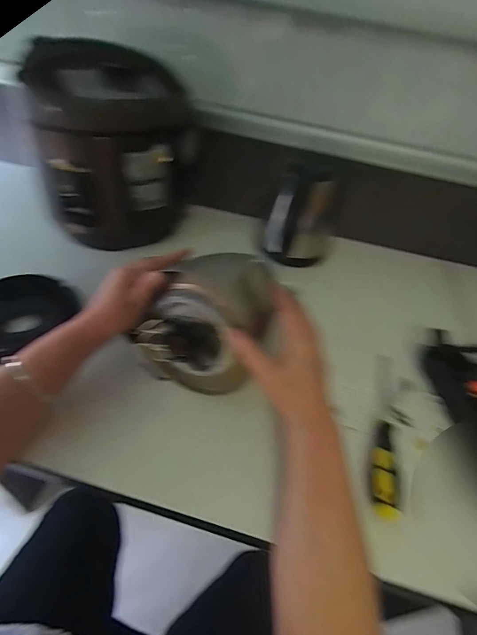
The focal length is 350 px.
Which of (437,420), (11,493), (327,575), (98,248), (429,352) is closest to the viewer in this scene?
(327,575)

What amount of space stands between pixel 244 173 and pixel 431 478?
61.4 centimetres

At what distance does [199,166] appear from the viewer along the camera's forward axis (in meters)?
0.591

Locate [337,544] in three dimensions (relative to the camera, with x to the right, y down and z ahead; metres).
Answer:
(0.081, 0.186, 0.282)

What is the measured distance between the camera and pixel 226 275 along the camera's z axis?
1.183ft

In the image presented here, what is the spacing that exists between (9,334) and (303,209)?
1.558 ft

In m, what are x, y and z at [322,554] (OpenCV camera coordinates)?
(0.070, 0.196, 0.286)

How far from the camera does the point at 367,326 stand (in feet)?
1.753

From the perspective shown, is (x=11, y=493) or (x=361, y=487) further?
(x=11, y=493)

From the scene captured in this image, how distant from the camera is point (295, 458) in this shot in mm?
322

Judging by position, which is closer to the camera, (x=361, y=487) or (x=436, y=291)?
(x=361, y=487)

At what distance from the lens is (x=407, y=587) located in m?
0.304

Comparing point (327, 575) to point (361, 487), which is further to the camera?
point (361, 487)

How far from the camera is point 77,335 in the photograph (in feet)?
1.203

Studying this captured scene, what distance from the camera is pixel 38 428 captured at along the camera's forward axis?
357mm

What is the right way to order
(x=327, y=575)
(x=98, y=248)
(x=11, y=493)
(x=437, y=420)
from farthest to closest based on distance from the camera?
1. (x=11, y=493)
2. (x=98, y=248)
3. (x=437, y=420)
4. (x=327, y=575)

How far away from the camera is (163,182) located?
54.9 centimetres

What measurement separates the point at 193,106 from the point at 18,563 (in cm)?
81.1

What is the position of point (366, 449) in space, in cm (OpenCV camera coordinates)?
(14.6, 15.0, 39.2)

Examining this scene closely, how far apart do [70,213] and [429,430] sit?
60.3cm

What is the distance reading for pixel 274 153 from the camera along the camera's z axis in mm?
717

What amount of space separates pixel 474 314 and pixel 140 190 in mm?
553

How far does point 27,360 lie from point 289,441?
27.6 centimetres
